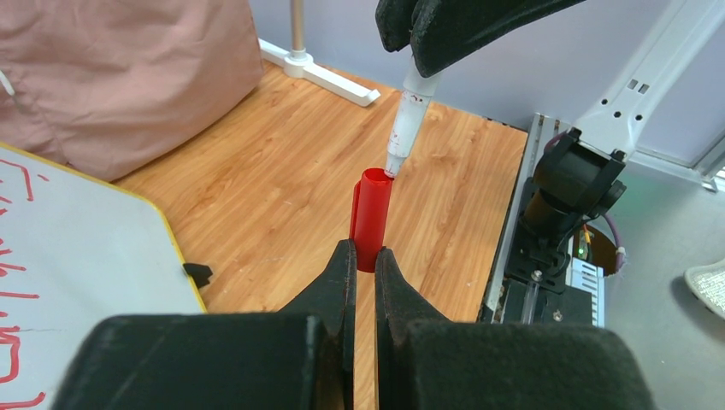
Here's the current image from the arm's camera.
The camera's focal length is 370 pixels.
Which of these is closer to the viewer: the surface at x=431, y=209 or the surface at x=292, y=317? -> the surface at x=292, y=317
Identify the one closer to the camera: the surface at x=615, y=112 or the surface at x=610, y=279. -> the surface at x=615, y=112
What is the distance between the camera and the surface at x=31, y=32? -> 340 mm
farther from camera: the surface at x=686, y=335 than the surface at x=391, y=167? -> yes
